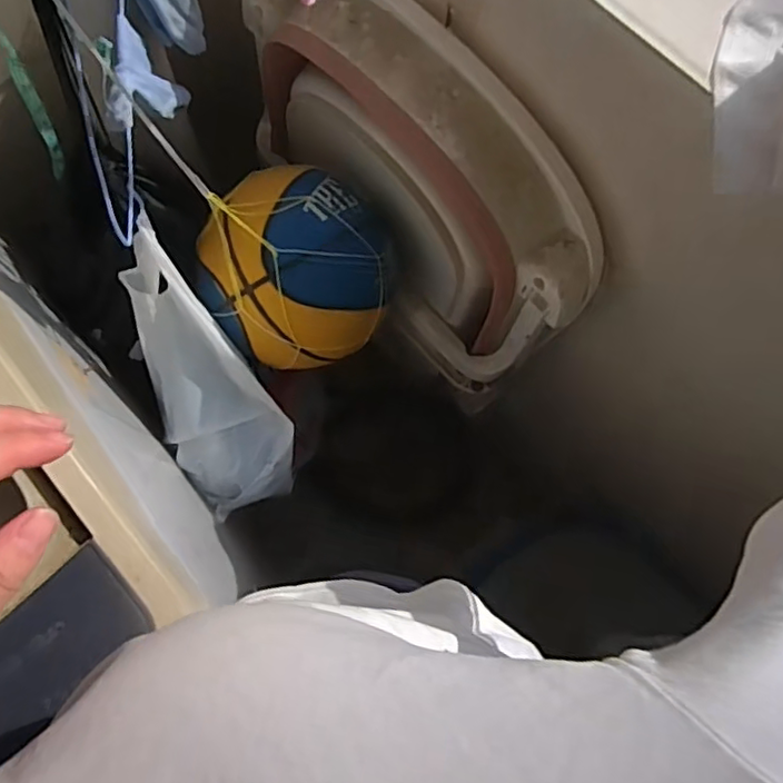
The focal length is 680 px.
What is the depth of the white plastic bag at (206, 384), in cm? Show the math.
Opposite edges: (121, 272), (279, 496)
True size: about 30.1 cm
Size in the image = sqrt((279 - 121)^2 + (496 - 272)^2) = 274 px
Distance = focal length * true size / size in the image = 680 * 30.1 / 274 = 74.7 cm
